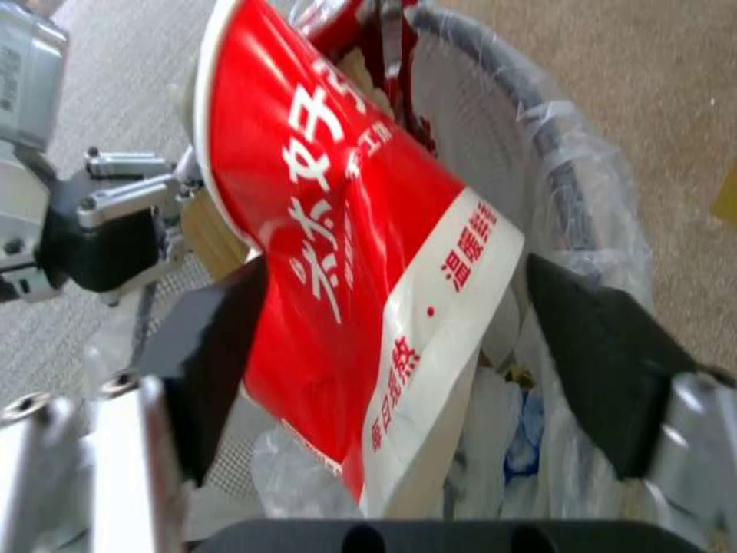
Q1. From this vantage point, how far off is the spot at pixel (725, 293)? A rough figure will do.
A1. approx. 37 cm

Q2. Which sits in front relative to the camera, the spot at pixel (96, 197) or the spot at pixel (725, 316)?
A2. the spot at pixel (96, 197)

Q3. Give me the depth of the spot at pixel (43, 247). A rough figure will do.
A3. approx. 18 cm

Q4. What's the depth of the spot at pixel (681, 274) in this frame? A rough figure will do.
A4. approx. 39 cm

Q5. I'd like to know the distance between the spot at pixel (144, 245) and the spot at pixel (96, 197). A rough figure will do.
A5. approx. 3 cm

Q6. depth of the spot at pixel (61, 262)
A rough figure will do.
A6. approx. 18 cm

